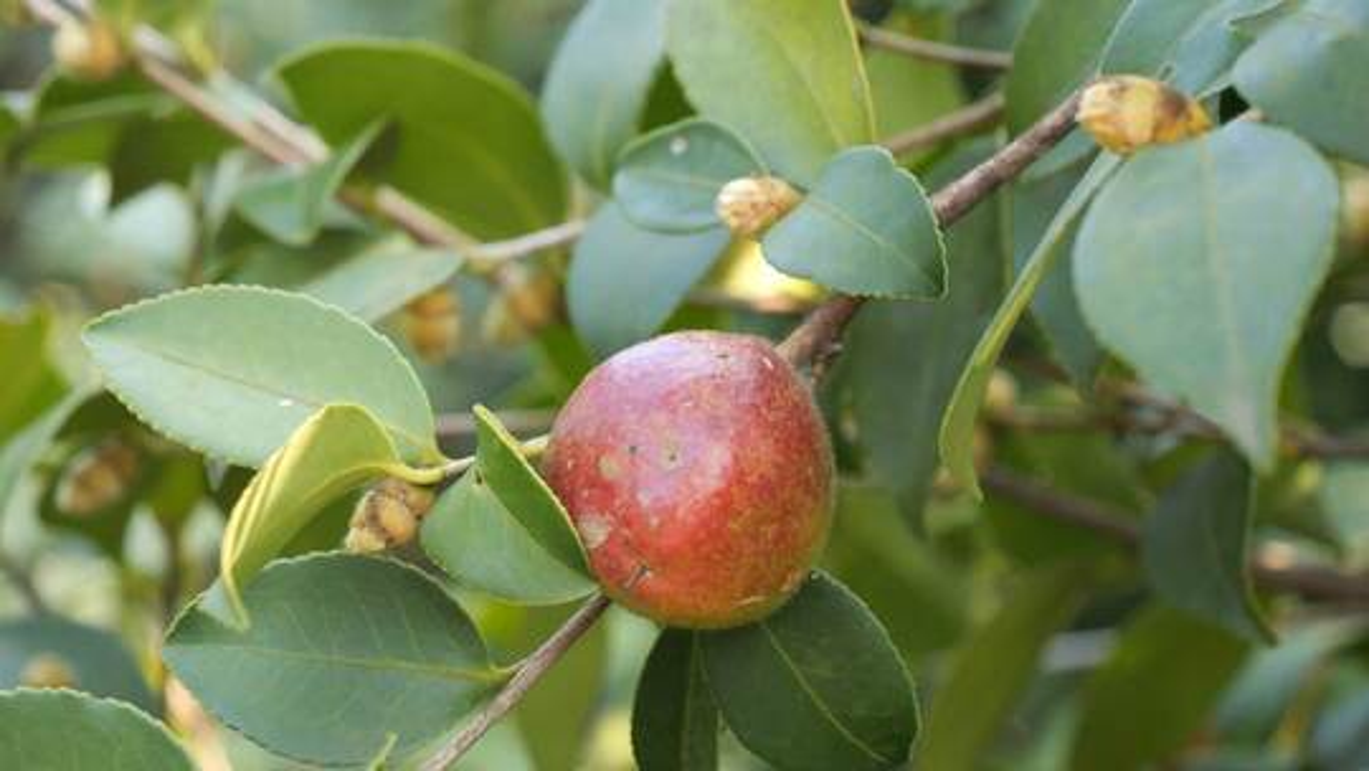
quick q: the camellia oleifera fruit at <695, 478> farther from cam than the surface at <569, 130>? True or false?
False
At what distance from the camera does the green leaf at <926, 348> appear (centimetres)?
56.8
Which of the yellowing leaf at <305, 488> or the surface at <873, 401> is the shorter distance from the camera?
yellowing leaf at <305, 488>
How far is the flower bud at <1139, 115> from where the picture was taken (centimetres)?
42.3
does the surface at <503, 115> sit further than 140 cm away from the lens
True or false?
False
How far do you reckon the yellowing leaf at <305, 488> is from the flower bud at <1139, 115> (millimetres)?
108
